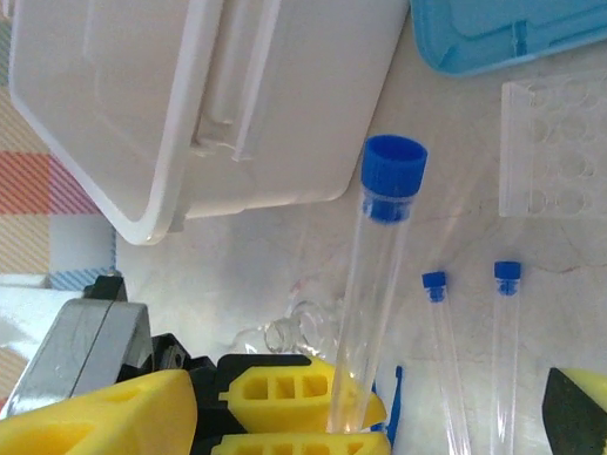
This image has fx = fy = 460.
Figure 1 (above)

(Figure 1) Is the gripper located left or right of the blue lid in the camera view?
Left.
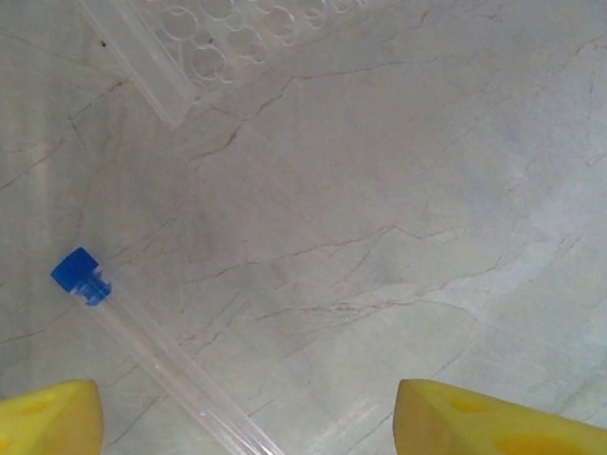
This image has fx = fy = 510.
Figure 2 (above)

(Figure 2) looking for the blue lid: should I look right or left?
Left.
